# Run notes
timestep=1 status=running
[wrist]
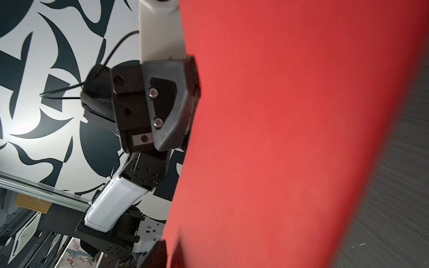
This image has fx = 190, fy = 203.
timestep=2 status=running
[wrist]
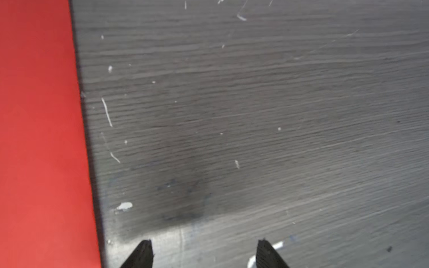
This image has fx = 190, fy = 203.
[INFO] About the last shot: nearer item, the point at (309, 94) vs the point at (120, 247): the point at (120, 247)
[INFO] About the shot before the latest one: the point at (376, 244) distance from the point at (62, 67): 0.85 m
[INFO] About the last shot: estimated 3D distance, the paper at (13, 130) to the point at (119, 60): 0.07 m
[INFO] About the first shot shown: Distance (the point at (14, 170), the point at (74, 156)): 0.20 m
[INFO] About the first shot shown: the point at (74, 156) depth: 0.65 m
